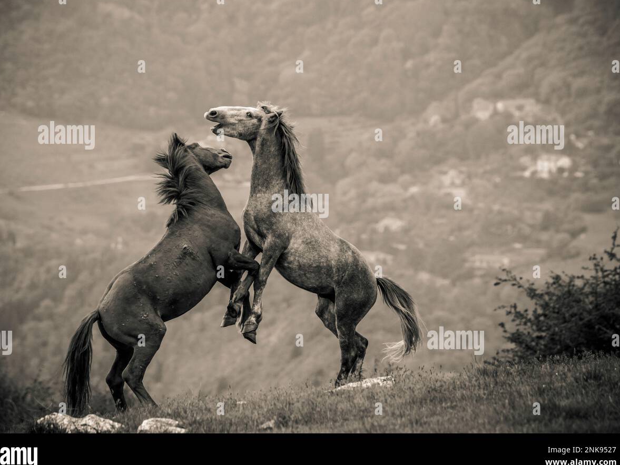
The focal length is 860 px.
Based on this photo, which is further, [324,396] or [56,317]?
[56,317]

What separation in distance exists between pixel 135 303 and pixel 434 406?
4.19 metres

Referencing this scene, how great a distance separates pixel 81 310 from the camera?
73.9m

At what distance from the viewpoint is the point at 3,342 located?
223ft

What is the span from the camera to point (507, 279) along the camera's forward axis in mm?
23428

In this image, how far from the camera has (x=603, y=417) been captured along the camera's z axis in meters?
9.94

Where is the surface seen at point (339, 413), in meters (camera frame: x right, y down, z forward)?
(0.38, 2.35, 11.09)

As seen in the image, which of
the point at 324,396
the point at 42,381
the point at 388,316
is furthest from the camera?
the point at 388,316

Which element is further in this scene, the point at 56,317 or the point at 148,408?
the point at 56,317

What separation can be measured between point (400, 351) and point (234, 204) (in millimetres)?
63225

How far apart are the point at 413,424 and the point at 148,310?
3.82 m

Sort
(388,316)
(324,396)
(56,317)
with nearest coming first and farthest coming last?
(324,396) < (388,316) < (56,317)

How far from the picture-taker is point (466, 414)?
10.5m

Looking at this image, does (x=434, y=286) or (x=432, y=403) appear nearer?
(x=432, y=403)

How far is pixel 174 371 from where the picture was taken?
67.1 m

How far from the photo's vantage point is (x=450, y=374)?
45.5 ft

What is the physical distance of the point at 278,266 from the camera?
492 inches

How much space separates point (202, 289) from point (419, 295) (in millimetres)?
62945

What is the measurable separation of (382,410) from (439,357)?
145ft

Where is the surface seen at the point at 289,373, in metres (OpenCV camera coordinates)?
(-1.37, 9.36, 57.00)

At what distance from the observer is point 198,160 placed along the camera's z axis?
12.8 metres

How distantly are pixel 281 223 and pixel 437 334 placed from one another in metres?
49.8

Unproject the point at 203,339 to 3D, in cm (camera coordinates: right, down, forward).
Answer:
(-853, 857, 6820)
